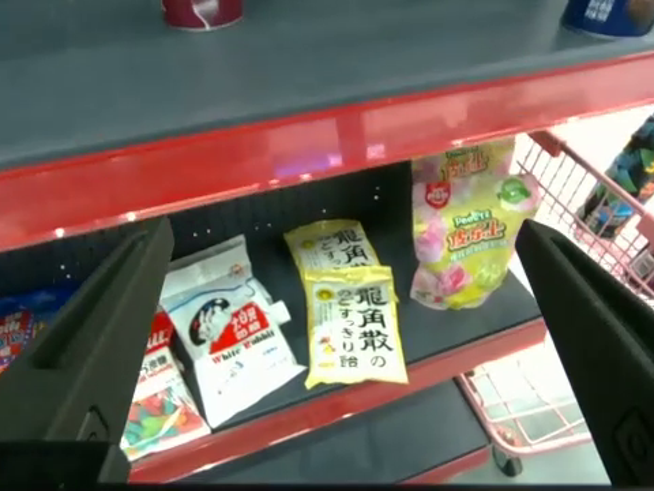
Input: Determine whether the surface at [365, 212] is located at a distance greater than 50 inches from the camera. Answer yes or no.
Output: No
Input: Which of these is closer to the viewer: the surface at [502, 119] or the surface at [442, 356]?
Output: The surface at [502, 119]
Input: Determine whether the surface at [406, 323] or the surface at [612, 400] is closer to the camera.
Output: The surface at [612, 400]
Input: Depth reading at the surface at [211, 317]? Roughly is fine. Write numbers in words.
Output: Twenty-three inches
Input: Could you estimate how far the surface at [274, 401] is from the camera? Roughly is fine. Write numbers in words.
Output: Twenty-two inches
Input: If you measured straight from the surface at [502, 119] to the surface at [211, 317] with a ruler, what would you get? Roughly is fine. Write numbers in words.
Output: Seventeen inches
